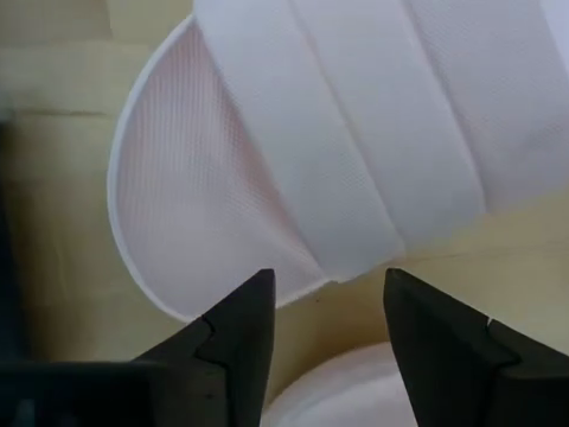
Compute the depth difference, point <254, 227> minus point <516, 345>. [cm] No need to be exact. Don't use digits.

seven centimetres

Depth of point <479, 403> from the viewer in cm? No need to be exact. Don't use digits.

six centimetres

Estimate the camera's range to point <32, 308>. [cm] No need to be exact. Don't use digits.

fifteen centimetres

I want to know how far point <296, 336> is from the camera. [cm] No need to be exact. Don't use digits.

sixteen centimetres

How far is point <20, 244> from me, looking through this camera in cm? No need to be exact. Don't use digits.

fourteen centimetres

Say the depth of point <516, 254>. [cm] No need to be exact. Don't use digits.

sixteen centimetres

